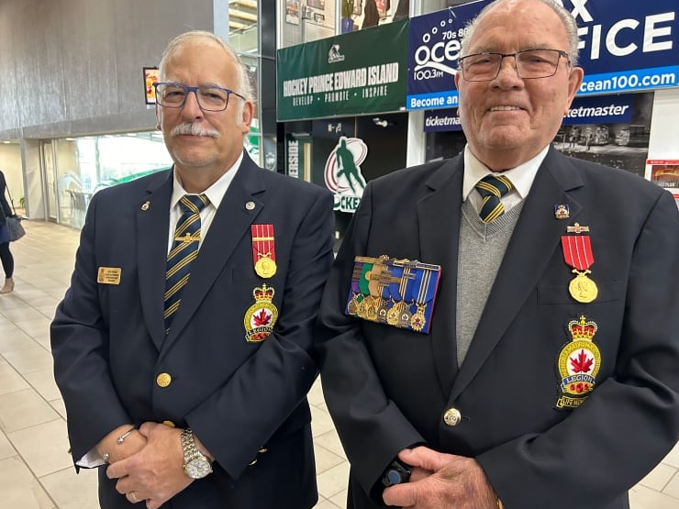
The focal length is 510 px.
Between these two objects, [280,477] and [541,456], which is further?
[280,477]

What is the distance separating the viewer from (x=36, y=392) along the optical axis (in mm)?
3764

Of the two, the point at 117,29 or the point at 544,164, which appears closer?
the point at 544,164

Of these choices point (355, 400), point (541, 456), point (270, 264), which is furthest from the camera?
point (270, 264)

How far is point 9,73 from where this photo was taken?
55.5ft

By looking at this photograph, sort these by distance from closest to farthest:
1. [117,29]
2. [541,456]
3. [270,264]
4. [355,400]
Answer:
[541,456], [355,400], [270,264], [117,29]

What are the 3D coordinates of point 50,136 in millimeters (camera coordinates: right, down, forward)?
(-8131, -3323, 14141)

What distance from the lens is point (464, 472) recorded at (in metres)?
1.04

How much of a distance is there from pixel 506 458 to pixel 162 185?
120cm

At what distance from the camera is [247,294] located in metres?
1.39

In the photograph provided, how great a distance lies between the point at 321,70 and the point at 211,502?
776 centimetres

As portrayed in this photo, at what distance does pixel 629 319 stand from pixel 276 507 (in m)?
1.06

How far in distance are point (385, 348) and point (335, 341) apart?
0.13 m

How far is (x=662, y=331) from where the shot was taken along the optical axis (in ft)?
3.32

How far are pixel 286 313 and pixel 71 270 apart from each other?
808 cm

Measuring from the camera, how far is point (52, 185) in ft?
49.6

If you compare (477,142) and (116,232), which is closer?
(477,142)

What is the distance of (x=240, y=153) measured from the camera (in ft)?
5.13

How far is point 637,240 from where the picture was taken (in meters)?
1.08

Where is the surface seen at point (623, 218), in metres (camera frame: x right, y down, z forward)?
(0.61, -0.08, 1.10)

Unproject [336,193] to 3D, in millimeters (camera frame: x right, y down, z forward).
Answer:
(-55, -1020, 8401)

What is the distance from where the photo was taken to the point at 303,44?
8.52 metres

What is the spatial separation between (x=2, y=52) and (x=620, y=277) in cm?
2133
